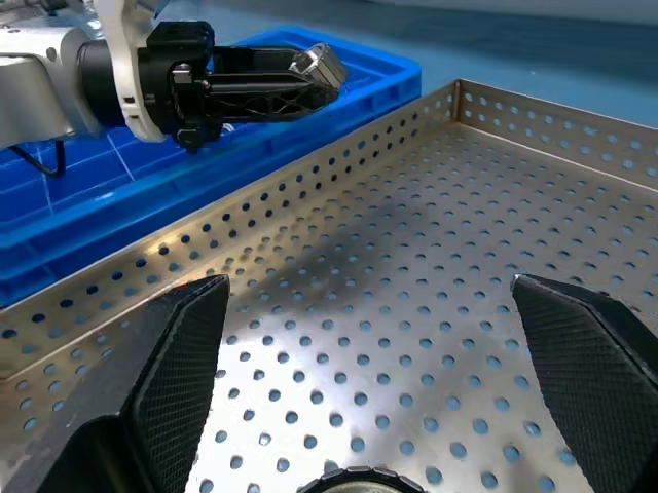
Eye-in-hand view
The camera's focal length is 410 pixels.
Point (305, 256) — depth? -> Estimated at 27 cm.
Does point (391, 354) appear closer to the camera than point (134, 193) in this picture? (Y/N) -> Y
Please determine whether point (170, 45) is closer to the camera than point (193, 402). (Y/N) -> N
I want to know how far point (554, 291) is from point (193, 402). -> I get 8 cm.
distance from camera to point (485, 212)? -> 27 cm, roughly.
What's the 3D distance point (305, 256) to point (170, 45)? -> 14 cm or so.
